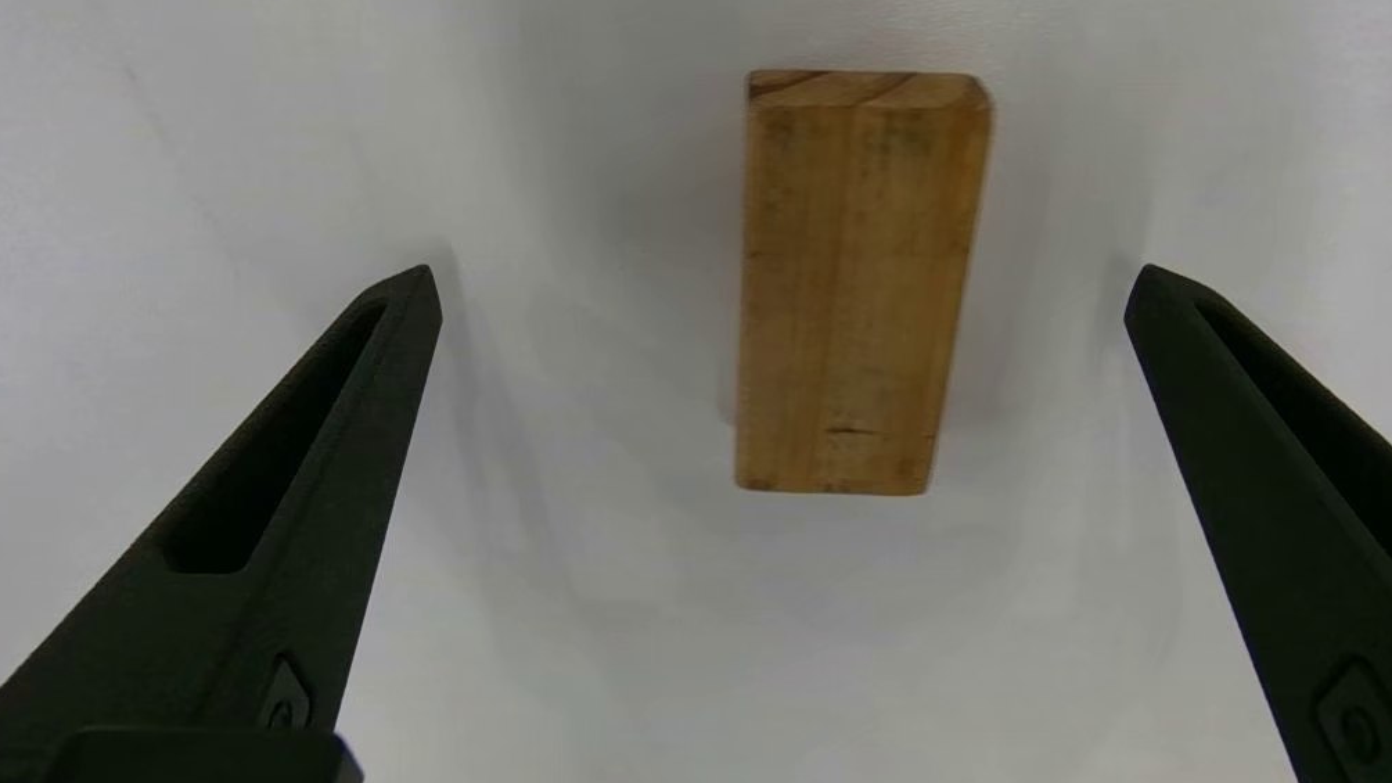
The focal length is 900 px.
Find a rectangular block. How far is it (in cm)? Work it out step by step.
Position in the image: (864, 139)
Edges: (744, 278), (962, 285)
Span in the image = √((962 − 744)² + (285 − 278)²) = 218 px
Physical span ≈ 3.1 cm
Distance from the camera = focal length × physical span / span in the image = 900 × 3.1 / 218 = 12.8 cm
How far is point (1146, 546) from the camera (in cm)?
18.9
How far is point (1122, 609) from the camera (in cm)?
19.9
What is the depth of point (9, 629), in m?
0.209
